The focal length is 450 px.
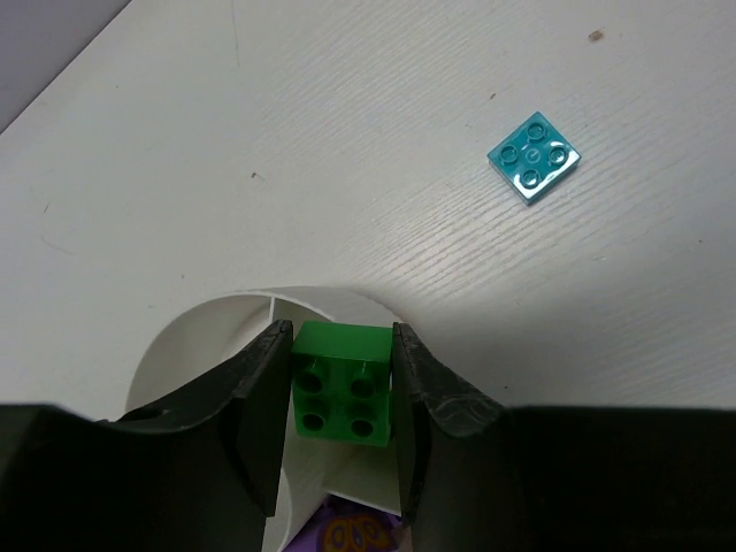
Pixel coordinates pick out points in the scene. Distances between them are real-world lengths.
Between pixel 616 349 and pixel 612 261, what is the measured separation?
44 mm

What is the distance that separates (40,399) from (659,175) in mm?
464

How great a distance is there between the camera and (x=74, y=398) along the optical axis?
35.8 centimetres

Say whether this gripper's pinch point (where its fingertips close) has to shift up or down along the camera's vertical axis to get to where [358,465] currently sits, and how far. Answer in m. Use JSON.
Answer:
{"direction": "down", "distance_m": 0.062}

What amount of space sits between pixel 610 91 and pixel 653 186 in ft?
0.17

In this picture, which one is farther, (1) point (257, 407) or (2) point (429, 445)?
(1) point (257, 407)

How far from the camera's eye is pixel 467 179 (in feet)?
0.82

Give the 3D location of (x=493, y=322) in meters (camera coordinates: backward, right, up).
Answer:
(-0.247, 0.074, -0.023)

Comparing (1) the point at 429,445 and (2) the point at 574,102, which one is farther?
(2) the point at 574,102

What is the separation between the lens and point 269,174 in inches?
11.45

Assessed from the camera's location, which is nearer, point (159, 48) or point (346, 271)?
point (346, 271)

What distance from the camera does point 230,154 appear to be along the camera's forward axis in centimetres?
30.0

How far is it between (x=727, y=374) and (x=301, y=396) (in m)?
0.20

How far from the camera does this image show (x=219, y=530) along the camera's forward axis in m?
0.07

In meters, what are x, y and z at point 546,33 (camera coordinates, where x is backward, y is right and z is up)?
(-0.233, 0.098, 0.129)

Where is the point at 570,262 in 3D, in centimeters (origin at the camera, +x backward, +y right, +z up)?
(-23.3, 11.0, 0.9)

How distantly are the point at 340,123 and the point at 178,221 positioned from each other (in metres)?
0.14

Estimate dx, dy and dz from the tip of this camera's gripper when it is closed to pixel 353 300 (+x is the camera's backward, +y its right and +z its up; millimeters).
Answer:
(-73, 3, 7)

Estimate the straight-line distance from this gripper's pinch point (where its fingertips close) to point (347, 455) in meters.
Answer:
0.07

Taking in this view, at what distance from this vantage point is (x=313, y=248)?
0.28 m

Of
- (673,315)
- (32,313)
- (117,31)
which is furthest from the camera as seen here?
(32,313)

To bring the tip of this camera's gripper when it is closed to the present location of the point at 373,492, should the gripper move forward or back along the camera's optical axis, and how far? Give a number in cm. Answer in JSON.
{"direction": "forward", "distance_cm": 2.8}

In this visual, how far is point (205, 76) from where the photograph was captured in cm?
30.5

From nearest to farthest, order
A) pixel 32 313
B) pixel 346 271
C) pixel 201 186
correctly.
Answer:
1. pixel 346 271
2. pixel 201 186
3. pixel 32 313

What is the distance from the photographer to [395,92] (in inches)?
10.29

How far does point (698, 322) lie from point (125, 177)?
14.52 inches

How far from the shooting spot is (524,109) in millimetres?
238
